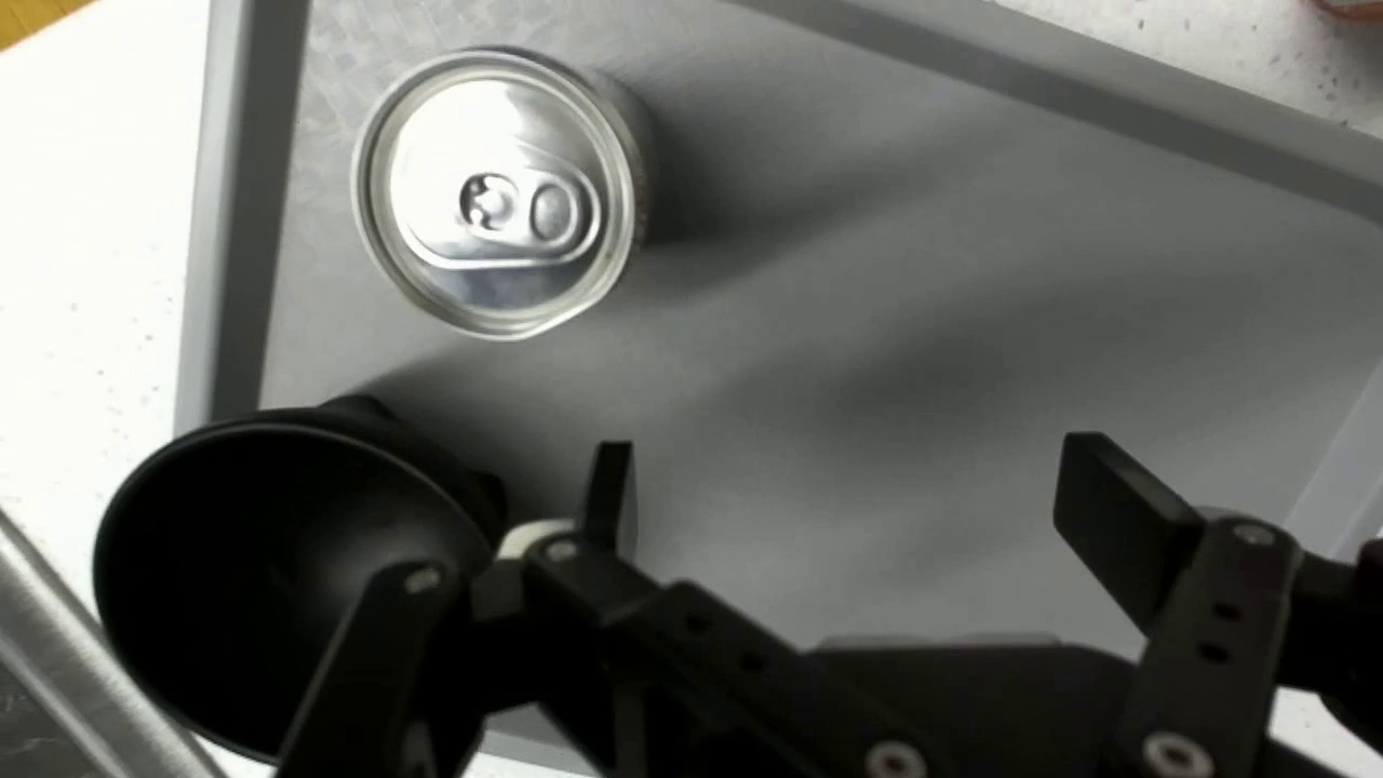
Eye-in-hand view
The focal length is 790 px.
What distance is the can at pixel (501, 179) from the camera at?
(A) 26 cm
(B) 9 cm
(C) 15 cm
C
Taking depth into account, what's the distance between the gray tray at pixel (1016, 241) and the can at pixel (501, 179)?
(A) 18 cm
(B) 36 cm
A
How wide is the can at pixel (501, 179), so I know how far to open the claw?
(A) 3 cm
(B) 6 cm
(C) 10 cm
B
